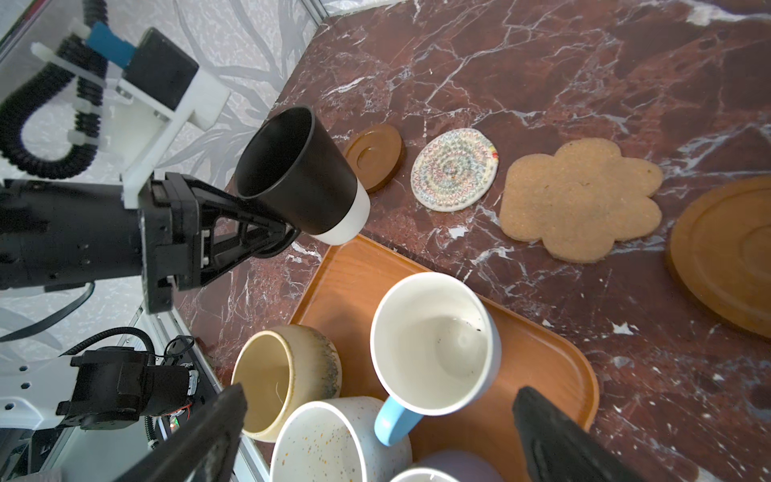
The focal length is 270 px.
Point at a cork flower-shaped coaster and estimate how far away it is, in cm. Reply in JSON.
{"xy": [576, 201], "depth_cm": 25.2}
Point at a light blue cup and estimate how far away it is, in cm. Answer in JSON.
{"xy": [435, 340], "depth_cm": 26.9}
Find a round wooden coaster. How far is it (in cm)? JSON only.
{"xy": [373, 153], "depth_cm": 40.8}
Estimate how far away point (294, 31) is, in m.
0.69
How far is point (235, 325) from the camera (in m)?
0.45
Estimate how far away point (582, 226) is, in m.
0.24
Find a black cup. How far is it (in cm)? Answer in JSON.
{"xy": [295, 176], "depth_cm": 19.9}
